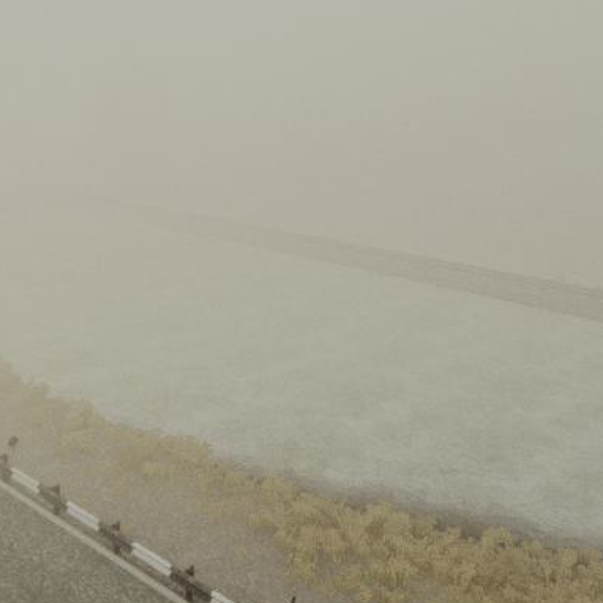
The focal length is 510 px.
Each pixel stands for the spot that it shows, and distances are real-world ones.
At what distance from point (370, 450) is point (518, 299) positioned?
2125 cm

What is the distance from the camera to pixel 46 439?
14.7 m

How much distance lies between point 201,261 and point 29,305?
48.2ft

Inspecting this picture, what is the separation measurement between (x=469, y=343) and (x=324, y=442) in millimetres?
13264

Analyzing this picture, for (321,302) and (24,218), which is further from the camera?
(24,218)

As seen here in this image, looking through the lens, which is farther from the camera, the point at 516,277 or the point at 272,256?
the point at 272,256

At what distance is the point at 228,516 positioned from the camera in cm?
1293

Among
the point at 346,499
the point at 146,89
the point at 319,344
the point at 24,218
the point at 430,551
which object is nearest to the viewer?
the point at 430,551

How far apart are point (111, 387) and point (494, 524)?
13.4 metres

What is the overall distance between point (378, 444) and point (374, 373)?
5.55 metres

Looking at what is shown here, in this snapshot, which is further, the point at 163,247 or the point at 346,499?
the point at 163,247

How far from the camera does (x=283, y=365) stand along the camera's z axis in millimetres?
22678

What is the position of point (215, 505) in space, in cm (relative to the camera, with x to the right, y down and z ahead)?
(-227, 520, 1312)

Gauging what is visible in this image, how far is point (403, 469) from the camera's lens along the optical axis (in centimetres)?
1644

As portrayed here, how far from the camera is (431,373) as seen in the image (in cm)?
2356

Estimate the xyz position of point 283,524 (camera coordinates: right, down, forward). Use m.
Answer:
(-0.51, 5.31, 12.48)

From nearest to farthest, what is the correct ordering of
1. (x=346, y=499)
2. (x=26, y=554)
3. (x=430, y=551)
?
(x=26, y=554)
(x=430, y=551)
(x=346, y=499)
